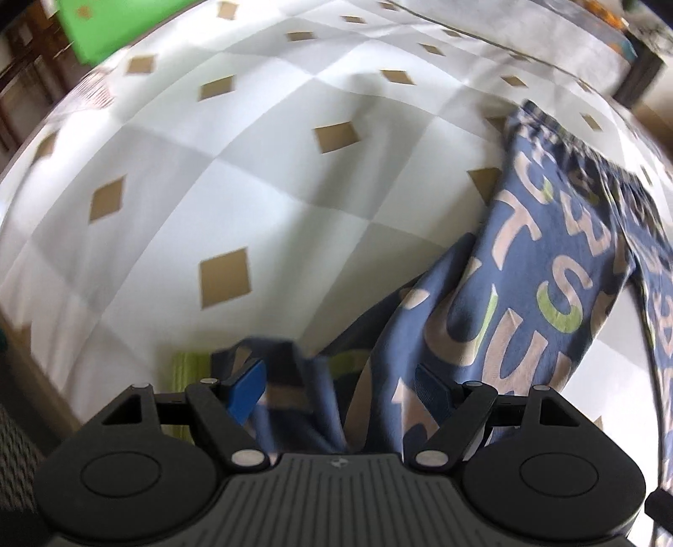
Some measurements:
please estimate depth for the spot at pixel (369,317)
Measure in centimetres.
20.5
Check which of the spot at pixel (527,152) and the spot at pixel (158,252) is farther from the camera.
spot at pixel (527,152)
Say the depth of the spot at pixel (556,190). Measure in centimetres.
26.7
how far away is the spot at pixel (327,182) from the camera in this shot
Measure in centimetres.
27.6
